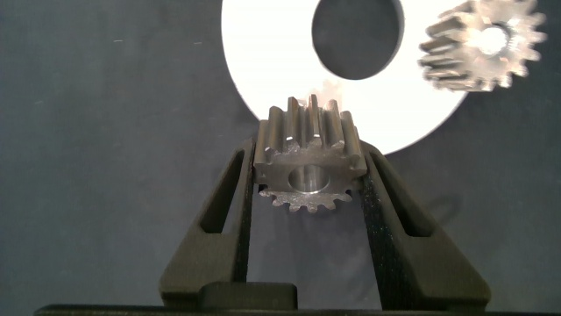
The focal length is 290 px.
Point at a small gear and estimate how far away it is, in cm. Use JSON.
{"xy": [308, 162], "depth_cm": 10.1}
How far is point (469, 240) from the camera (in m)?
0.187
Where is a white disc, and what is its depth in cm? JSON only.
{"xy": [400, 108], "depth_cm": 15.6}
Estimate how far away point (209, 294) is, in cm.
6.1
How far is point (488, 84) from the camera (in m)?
0.126
